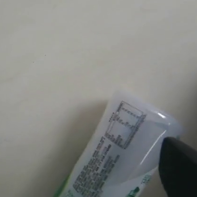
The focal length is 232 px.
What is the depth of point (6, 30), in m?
0.258
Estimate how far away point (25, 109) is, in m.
0.255
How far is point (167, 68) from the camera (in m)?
0.241
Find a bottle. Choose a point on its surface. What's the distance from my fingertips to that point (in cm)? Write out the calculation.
Where the fingertips would meet: at (76, 154), depth ≈ 12.0 cm
Bottle: at (121, 159), depth ≈ 18.2 cm
Forward = object depth − fingertip depth = 18.2 − 12.0 = 6.2 cm
Right of the fingertips ≈ 3.6 cm
Down from the fingertips ≈ 2.1 cm
Total distance = √(forward² + right² + down²) = √(6.2² + 3.6² + 2.1²) = 7.5 cm
